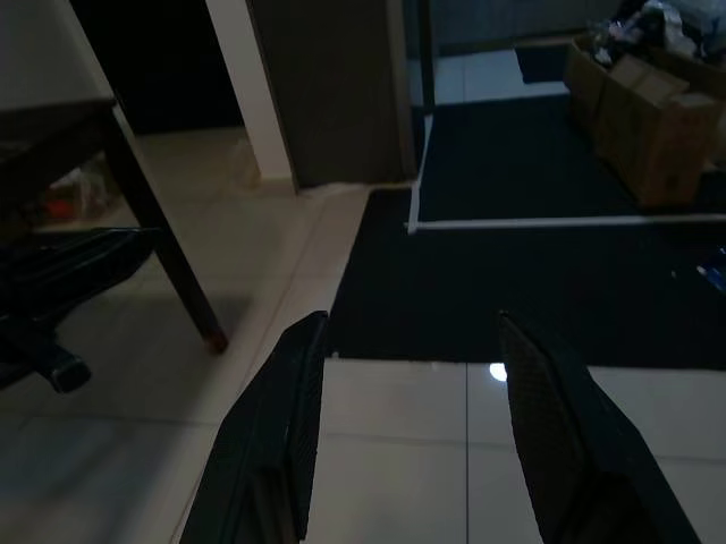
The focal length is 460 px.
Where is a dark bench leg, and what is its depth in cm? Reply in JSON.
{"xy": [125, 167], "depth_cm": 91.0}
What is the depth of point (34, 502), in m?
0.927
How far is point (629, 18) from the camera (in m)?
1.554
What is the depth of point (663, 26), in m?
1.416
